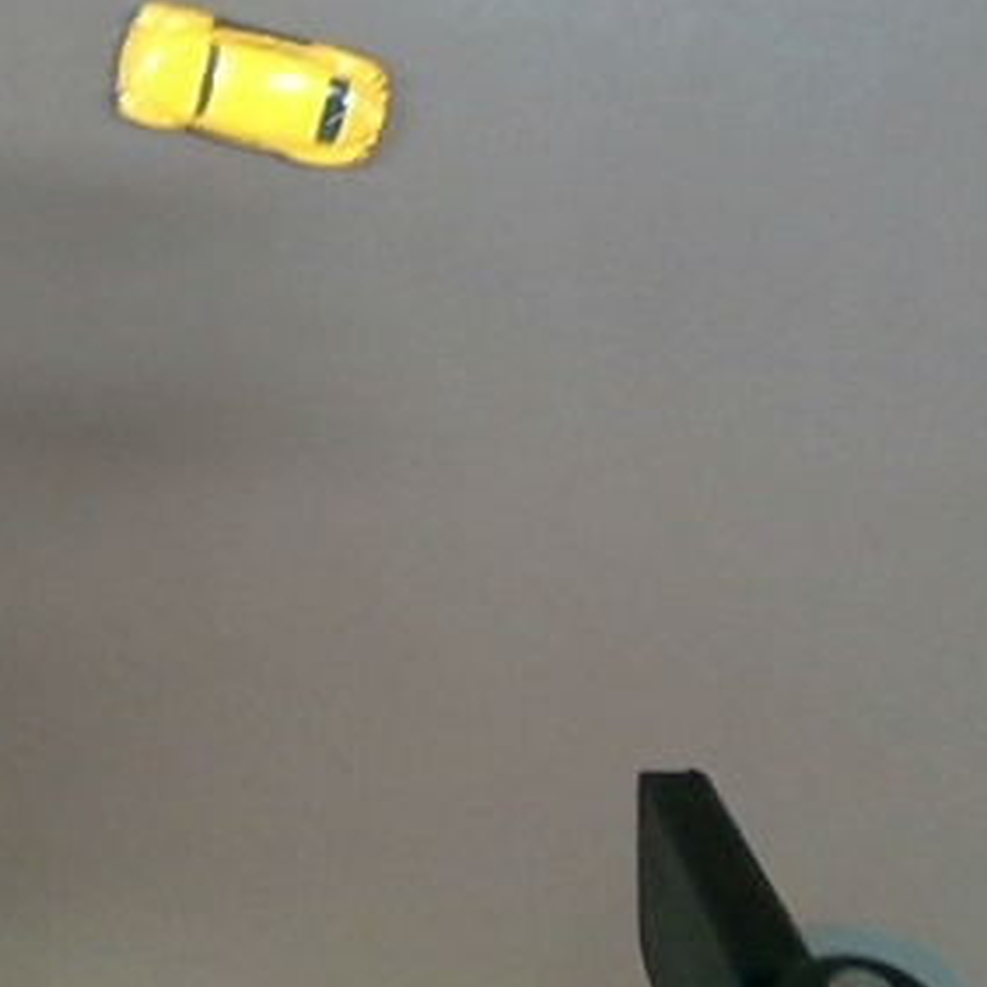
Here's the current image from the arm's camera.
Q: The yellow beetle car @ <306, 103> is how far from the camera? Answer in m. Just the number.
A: 0.517
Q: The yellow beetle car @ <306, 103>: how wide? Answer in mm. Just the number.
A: 43
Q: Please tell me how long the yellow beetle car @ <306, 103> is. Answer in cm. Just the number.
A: 10.4
